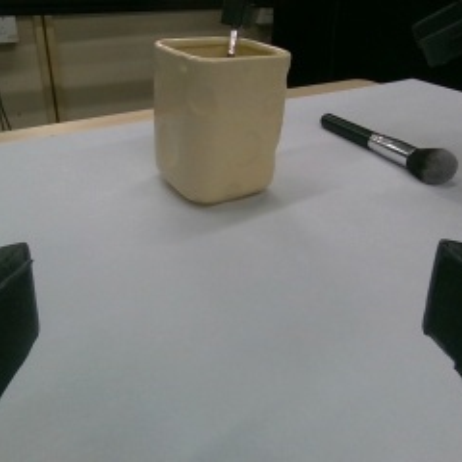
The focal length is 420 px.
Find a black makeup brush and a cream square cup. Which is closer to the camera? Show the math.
Black makeup brush: at (430, 162), depth ≈ 36.1 cm
Cream square cup: at (218, 91), depth ≈ 27.1 cm
Comparison: 27.1 < 36.1
Answer: cream square cup
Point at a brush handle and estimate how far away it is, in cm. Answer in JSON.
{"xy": [345, 129], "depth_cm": 44.9}
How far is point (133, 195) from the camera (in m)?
0.338
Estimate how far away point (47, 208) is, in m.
0.317
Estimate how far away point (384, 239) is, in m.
0.294
